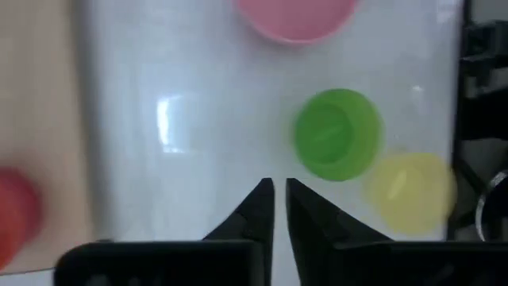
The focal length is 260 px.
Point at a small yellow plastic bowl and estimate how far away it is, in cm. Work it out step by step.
Location: (410, 193)
Edge pixels: (408, 152), (408, 234)
Span in pixels = 234 - 152 = 82 px
Real span: about 13.2 cm
Distance = focal length * real span / span in pixels = 260 * 13.2 / 82 = 41.9 cm
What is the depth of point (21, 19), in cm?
25.8
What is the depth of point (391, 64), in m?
0.376
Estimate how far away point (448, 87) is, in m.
0.393
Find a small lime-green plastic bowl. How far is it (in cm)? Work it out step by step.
Location: (337, 146)
Edge pixels: (305, 166), (370, 102)
Span in pixels = sqrt((370 - 305)^2 + (166 - 102)^2) = 91 px
Real span: about 13.4 cm
Distance = focal length * real span / span in pixels = 260 * 13.4 / 91 = 38.3 cm
